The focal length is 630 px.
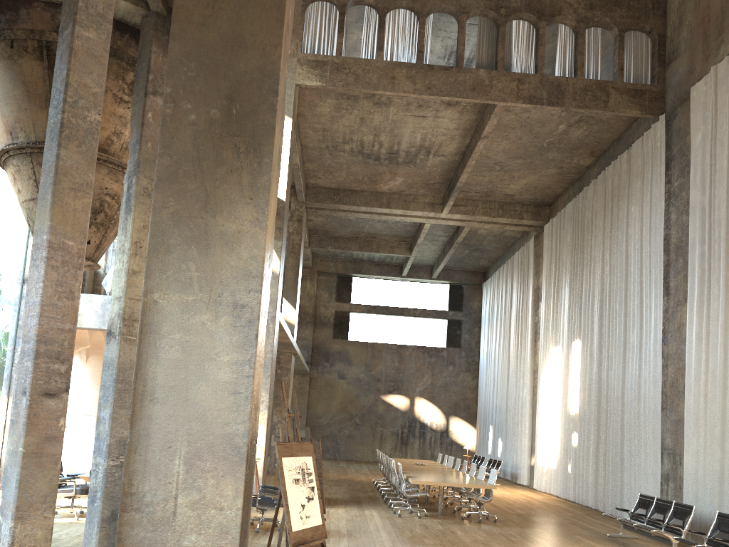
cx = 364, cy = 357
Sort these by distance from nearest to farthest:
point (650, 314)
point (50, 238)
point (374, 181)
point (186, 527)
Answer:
1. point (50, 238)
2. point (186, 527)
3. point (650, 314)
4. point (374, 181)

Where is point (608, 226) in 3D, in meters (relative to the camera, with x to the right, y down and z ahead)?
(6.11, -3.31, 15.67)

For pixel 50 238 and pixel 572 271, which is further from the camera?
pixel 572 271

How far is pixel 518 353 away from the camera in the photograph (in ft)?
74.2

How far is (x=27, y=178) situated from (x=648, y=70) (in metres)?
13.0

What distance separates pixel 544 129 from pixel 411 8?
4.40 m

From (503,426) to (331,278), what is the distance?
11.2m

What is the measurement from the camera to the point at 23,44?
7370mm

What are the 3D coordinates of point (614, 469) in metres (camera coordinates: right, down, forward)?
(5.69, 2.54, 14.27)

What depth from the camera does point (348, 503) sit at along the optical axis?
45.1ft

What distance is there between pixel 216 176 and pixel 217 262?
32.7 inches

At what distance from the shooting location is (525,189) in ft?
64.0

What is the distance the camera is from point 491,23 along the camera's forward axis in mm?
13933

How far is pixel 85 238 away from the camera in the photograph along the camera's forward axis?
5.24m

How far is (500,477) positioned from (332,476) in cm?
793

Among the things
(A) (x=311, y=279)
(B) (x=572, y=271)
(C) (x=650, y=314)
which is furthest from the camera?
(A) (x=311, y=279)

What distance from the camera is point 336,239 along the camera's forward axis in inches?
1021

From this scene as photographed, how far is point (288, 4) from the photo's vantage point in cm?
627

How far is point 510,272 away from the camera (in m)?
24.6

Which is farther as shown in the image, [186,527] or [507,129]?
[507,129]

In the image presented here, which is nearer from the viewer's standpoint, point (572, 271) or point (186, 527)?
point (186, 527)

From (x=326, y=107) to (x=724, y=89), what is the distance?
8550mm

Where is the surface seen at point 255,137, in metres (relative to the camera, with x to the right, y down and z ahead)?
(-1.04, -2.11, 5.98)
